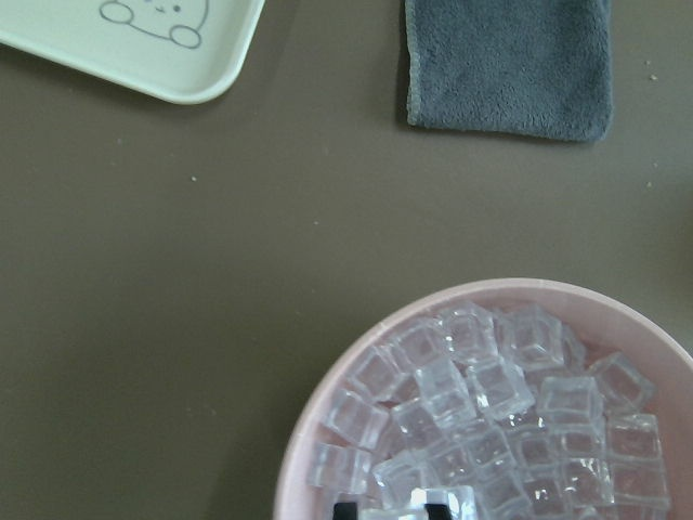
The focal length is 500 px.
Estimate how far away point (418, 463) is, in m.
0.248
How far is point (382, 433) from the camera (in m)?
0.247
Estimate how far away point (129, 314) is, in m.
0.287
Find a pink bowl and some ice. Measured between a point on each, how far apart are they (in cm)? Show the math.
Pink bowl: at (604, 324), depth ≈ 22.3 cm
Ice: at (360, 421), depth ≈ 24.2 cm
Gap across the image ≈ 11.9 cm
Depth gap = 24.2 - 22.3 = 1.9 cm
Distance = sqrt(gap across the image^2 + depth gap^2) = sqrt(11.9^2 + 1.9^2) = 12.1 cm
